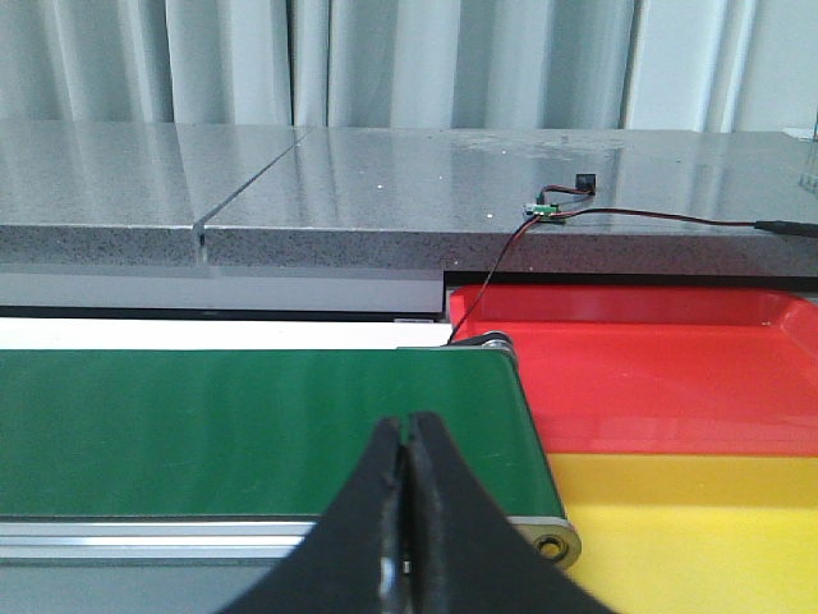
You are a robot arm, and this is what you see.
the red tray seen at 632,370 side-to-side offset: Right 7.1 inches
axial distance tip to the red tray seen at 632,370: 14.5 inches
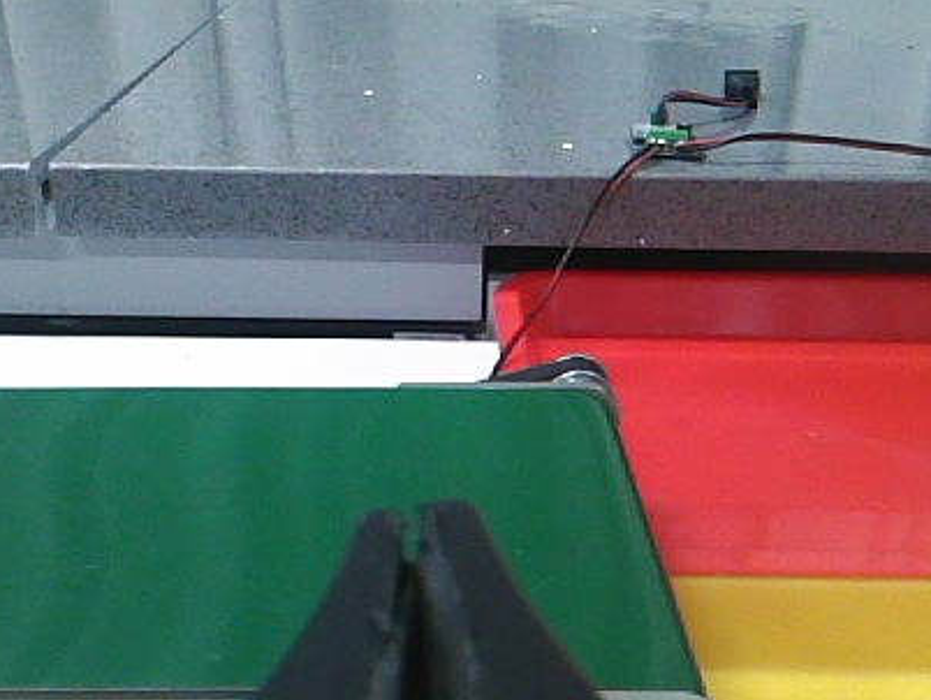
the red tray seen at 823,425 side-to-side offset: Right 7.1 inches
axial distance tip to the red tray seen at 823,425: 14.5 inches
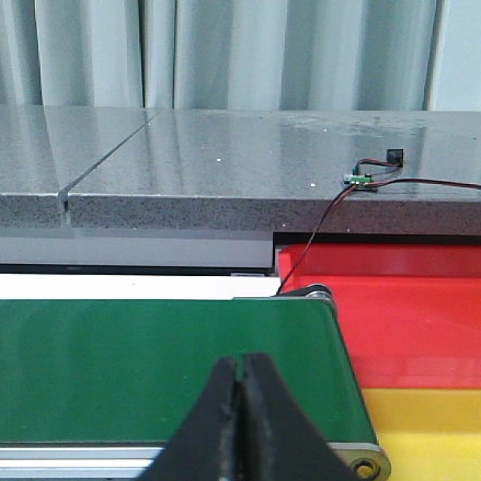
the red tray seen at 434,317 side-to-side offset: Right 7.1 inches
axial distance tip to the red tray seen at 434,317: 14.5 inches
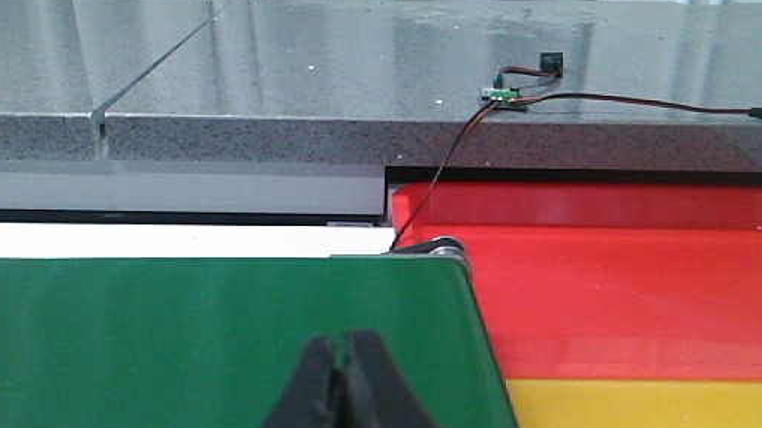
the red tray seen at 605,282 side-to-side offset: Right 7.1 inches
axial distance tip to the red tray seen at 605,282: 14.5 inches
